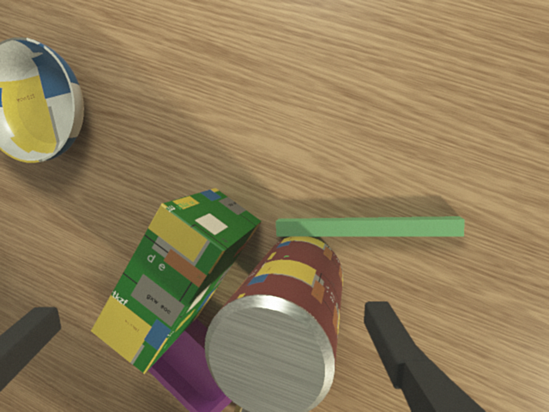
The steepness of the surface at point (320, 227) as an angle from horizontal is 0 degrees.
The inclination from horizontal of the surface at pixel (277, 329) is 0 degrees.
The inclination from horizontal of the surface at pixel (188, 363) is 0 degrees.
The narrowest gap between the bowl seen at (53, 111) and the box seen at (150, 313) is 12.1 centimetres.
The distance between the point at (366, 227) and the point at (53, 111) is 29.1 centimetres.
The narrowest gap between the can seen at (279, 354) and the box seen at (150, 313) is 1.9 centimetres.
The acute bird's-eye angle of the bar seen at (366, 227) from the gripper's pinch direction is 3 degrees.
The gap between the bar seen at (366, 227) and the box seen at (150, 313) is 1.4 centimetres.
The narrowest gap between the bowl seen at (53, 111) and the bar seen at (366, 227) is 18.3 centimetres.
